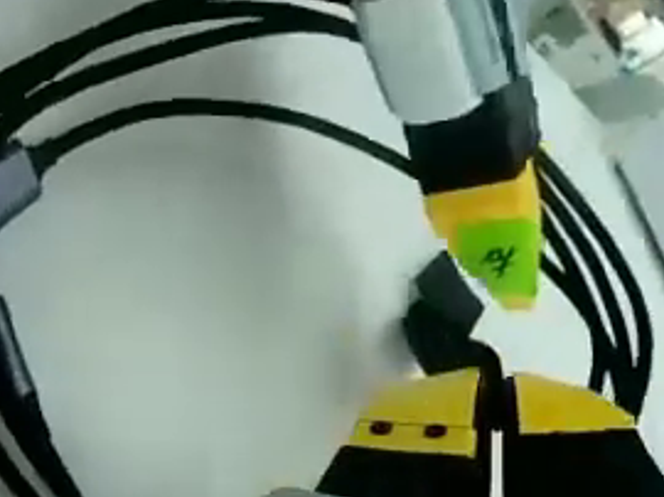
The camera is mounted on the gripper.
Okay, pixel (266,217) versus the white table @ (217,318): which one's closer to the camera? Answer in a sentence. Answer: Of pixel (266,217) and the white table @ (217,318), nearest the camera position is the white table @ (217,318).
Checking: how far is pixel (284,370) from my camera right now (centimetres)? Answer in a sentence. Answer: From the viewpoint of this photo, pixel (284,370) is 15.1 cm away.
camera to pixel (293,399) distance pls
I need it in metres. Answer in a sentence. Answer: The distance between the lens and pixel (293,399) is 0.148 m.
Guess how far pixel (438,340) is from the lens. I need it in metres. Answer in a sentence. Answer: Relative to the camera, pixel (438,340) sits at a depth of 0.192 m.
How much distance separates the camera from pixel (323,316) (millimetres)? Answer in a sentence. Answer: The distance between the lens and pixel (323,316) is 172 mm.
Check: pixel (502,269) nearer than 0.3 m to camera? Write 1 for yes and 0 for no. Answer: 1
